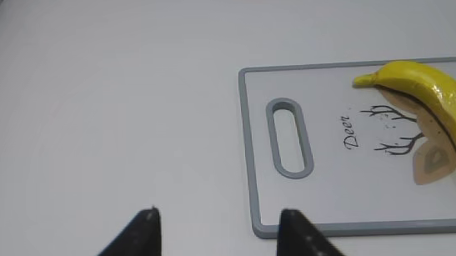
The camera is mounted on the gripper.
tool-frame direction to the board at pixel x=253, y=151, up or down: down
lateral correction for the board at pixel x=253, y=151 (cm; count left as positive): -4.1
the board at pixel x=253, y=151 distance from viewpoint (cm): 43.8
